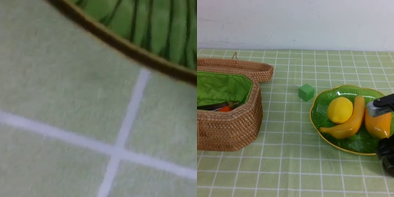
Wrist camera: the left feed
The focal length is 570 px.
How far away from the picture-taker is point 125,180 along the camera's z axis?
169 millimetres

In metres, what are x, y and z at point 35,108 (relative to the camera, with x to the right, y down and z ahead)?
(-0.017, 0.003, 0.168)

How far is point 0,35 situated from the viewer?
167 mm

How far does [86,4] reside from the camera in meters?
0.13

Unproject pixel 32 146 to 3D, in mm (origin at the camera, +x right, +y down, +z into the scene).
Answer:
(-18, 14, 170)

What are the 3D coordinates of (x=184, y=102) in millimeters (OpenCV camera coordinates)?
(24, 1, 164)

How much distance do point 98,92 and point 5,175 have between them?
0.04 metres

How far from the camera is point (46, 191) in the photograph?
0.17 meters

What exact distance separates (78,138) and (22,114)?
0.65 inches

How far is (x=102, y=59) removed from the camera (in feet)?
0.54

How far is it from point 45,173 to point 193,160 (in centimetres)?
4.2

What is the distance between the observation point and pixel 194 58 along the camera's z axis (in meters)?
0.13

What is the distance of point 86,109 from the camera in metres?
0.17

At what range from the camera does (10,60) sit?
16.7 cm

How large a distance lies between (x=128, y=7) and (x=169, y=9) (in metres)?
0.01

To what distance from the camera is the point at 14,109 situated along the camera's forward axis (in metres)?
0.17
